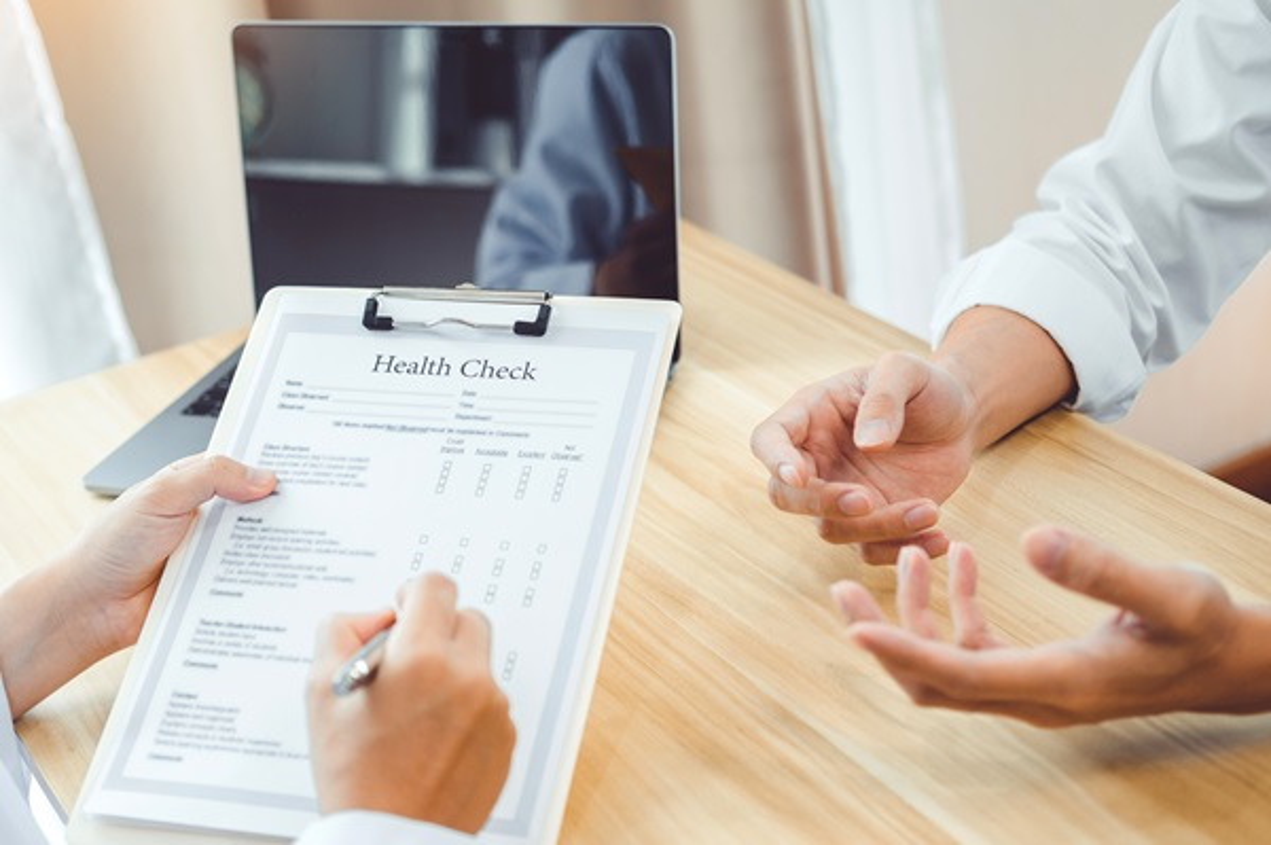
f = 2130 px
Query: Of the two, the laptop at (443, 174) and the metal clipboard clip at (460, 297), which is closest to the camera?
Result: The metal clipboard clip.
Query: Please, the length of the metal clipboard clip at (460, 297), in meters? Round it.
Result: Roughly 0.09m.
